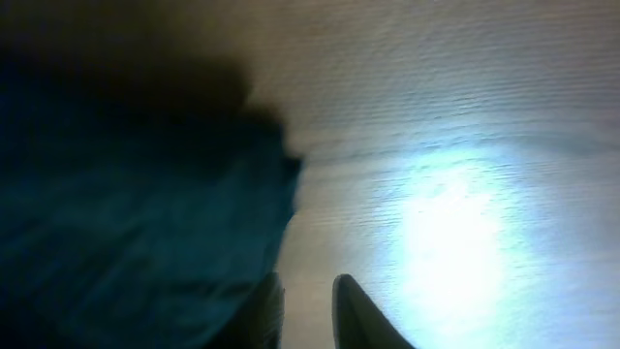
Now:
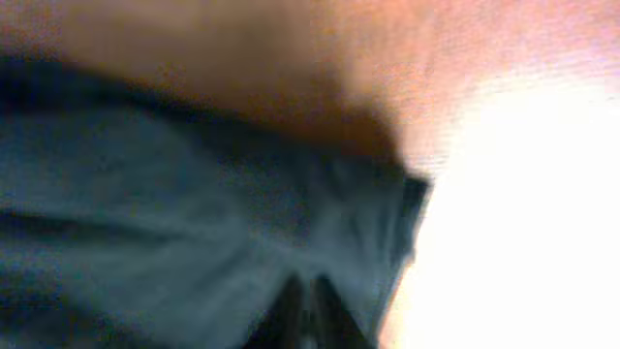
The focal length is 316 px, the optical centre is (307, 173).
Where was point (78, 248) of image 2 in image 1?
[32, 194]
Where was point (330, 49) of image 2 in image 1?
out of view
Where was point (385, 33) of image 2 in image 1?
out of view
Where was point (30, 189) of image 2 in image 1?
out of view
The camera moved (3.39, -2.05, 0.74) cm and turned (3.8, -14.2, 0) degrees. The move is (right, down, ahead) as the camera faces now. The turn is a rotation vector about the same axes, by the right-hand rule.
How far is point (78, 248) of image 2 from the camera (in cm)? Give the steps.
Match in image 1: (32, 194)
Lens distortion: small
With the camera's turn undone = (32, 194) rotated by (-3.8, 14.2, 0) degrees = (146, 210)
Parallax in x = 146 - 78 = 68 px
Pixels from centre = 146 - 307 = -161 px
Depth = (focal length × move right - pixels from centre × move ahead) / parallax = (316 × 3.39 - (-161) × 0.74) / 68 = (1071.24 - (-119.14)) / 68 = 1190.38 / 68 = 17.5 cm
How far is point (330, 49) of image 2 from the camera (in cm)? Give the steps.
Match in image 1: out of view, so can't triangulate
Estimated depth ≈ 11.6 cm
